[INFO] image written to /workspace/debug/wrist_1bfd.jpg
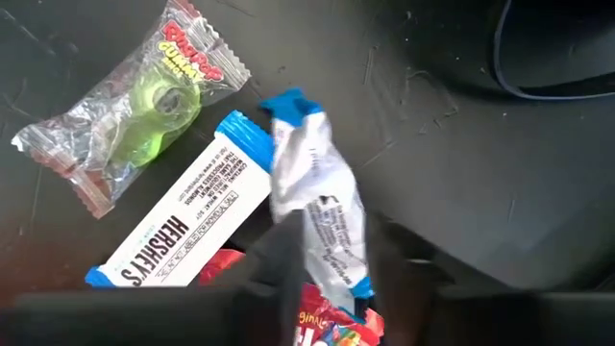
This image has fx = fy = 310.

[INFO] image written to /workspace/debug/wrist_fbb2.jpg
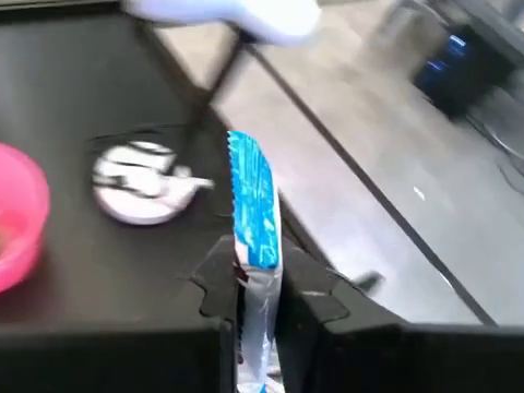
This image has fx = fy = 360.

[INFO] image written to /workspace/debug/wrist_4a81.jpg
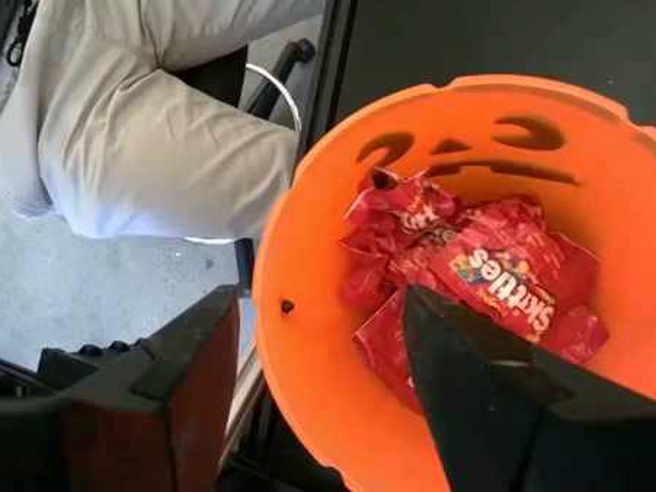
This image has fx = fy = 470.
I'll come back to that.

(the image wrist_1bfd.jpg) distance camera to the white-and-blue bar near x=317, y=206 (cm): 11
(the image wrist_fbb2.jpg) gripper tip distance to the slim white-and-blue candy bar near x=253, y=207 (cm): 3
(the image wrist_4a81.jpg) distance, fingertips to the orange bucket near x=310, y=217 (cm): 12
